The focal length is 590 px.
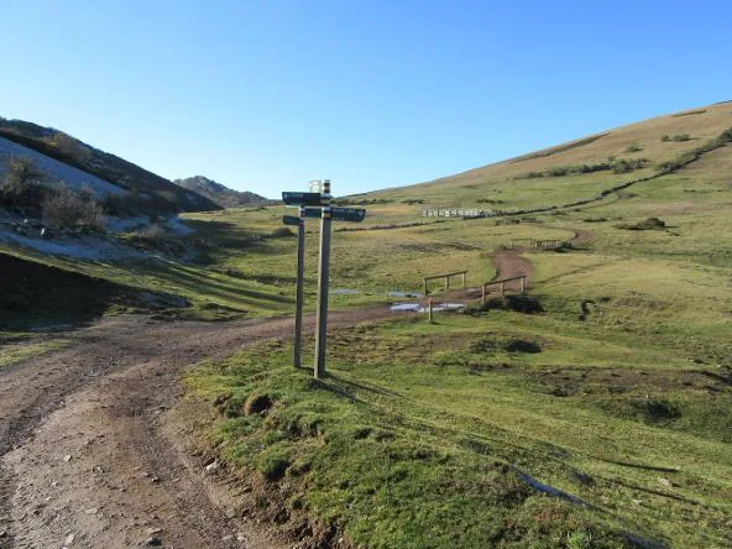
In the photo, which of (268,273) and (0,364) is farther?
(268,273)

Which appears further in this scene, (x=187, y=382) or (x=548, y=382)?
(x=548, y=382)

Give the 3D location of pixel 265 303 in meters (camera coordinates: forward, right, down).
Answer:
(35.30, -6.06, 1.75)

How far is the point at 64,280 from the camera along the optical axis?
2711cm

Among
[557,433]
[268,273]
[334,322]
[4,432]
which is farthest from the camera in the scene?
[268,273]

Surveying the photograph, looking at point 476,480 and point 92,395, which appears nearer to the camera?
point 476,480

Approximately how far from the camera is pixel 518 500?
7215 mm

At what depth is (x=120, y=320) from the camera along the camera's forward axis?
24.2 m

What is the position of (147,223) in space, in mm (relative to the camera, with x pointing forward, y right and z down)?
(75572, -28110, -6605)

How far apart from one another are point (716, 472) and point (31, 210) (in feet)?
161

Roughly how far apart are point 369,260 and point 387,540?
53751mm

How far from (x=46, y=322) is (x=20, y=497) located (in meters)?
16.0

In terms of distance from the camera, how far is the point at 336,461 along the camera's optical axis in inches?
344

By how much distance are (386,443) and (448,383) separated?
9552 millimetres

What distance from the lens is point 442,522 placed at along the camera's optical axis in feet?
22.9

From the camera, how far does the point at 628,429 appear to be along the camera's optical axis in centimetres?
1540

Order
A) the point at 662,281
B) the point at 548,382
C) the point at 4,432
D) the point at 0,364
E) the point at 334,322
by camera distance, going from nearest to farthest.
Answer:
the point at 4,432
the point at 0,364
the point at 548,382
the point at 334,322
the point at 662,281

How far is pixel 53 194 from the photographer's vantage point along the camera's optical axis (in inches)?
2110

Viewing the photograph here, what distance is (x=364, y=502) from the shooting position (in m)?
7.65

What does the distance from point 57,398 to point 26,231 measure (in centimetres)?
2577

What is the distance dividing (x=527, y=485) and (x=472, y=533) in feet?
4.01

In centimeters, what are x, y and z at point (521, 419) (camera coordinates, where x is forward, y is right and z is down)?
(1412, 372, 349)

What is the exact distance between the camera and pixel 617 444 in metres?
13.5
